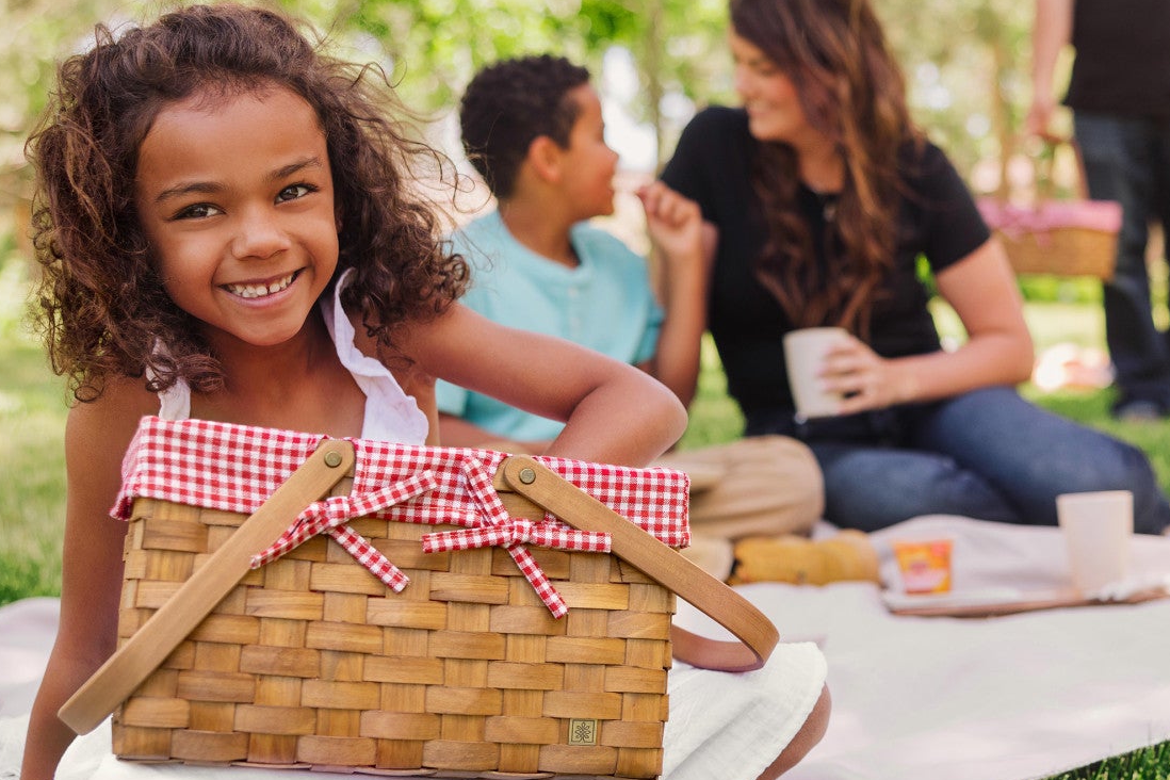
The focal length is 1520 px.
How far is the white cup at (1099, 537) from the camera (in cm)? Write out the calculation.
Opposite edges: (1093, 491), (1093, 595)
True span ≈ 19.4 cm
Apparent span = 595 − 491 = 104 px
Distance = focal length × true span / apparent span = 1520 × 19.4 / 104 = 283.5 cm
